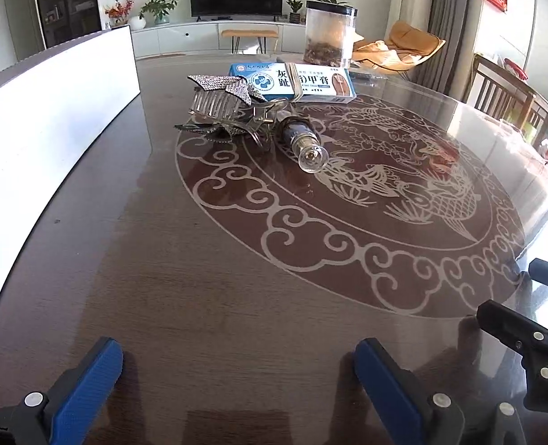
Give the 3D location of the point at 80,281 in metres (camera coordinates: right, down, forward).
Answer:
(-0.102, 0.029, 0.119)

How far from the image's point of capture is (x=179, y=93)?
0.299 meters

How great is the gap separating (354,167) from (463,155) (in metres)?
0.192

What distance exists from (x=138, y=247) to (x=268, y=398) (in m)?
0.103

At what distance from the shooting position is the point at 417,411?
0.187 ft

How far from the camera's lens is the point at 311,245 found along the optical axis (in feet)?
0.496

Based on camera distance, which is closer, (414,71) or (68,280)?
(68,280)

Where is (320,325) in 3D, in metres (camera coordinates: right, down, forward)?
(0.022, 0.046, 0.119)

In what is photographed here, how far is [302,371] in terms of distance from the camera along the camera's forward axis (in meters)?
0.104

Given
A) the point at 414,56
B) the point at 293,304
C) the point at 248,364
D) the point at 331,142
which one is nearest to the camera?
the point at 248,364

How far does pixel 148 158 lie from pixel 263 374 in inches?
6.93

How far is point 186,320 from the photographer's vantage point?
114 millimetres

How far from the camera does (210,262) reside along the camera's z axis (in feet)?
0.448

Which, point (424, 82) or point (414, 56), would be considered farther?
point (424, 82)

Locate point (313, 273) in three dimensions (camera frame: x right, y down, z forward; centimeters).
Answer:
(2.1, 2.5, 13.8)

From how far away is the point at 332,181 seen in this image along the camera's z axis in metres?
0.194

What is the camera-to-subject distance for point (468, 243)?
0.171m

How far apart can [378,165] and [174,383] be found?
8.42 inches

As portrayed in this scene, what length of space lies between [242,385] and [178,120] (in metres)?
0.235

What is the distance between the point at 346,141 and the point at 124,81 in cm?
25.2

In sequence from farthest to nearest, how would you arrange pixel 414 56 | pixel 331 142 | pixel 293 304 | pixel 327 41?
1. pixel 414 56
2. pixel 327 41
3. pixel 331 142
4. pixel 293 304

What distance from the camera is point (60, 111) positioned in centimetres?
15.7
